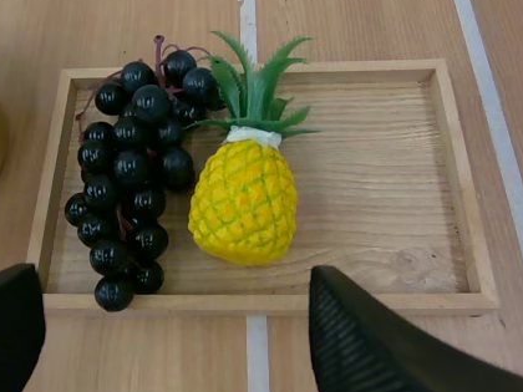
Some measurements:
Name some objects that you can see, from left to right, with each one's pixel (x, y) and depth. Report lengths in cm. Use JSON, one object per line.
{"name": "black grape bunch", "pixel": [128, 164], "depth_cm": 26.3}
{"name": "yellow toy pineapple", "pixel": [243, 212], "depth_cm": 23.9}
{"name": "wooden tray", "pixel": [385, 184], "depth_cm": 30.0}

